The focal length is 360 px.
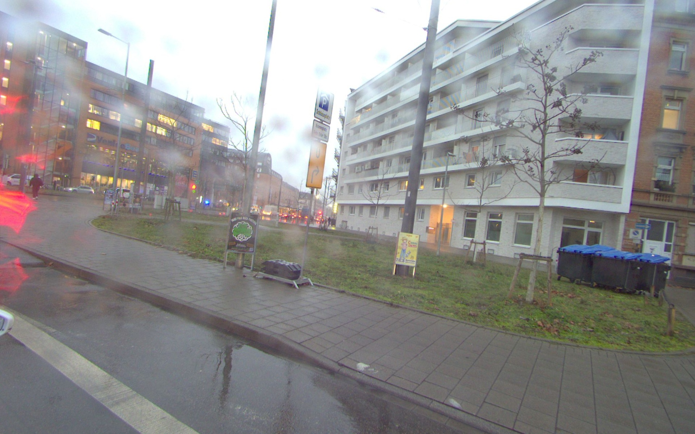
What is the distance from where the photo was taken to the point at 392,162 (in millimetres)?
43784

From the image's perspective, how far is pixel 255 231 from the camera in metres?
8.29

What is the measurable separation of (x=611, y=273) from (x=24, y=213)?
22581 millimetres

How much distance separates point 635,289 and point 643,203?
13364 mm

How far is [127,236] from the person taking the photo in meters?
10.8

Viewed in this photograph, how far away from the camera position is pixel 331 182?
7.15 metres

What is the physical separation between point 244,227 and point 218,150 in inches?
218

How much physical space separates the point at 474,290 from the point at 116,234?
1068 cm

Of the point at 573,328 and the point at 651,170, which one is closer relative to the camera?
the point at 573,328

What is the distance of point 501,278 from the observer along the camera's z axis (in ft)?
41.2

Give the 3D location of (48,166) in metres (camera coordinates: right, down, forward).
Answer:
(-59.22, -11.36, 70.40)

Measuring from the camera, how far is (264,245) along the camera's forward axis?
43.6 ft

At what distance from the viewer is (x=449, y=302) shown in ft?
25.0

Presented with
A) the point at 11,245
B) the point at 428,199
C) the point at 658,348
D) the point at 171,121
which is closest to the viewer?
the point at 658,348

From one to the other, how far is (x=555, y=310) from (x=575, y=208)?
1986cm

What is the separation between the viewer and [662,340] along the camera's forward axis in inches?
250

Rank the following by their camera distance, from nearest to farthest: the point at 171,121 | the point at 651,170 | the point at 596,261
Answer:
1. the point at 596,261
2. the point at 171,121
3. the point at 651,170

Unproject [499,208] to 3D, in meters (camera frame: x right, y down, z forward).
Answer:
(12.01, -1.37, 28.48)

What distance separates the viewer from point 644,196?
22686 mm

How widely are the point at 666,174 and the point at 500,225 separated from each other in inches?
438

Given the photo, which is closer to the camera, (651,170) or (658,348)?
(658,348)

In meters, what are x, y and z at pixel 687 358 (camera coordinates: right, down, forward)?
(5.08, 1.92, 5.37)

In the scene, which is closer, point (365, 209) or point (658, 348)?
point (658, 348)
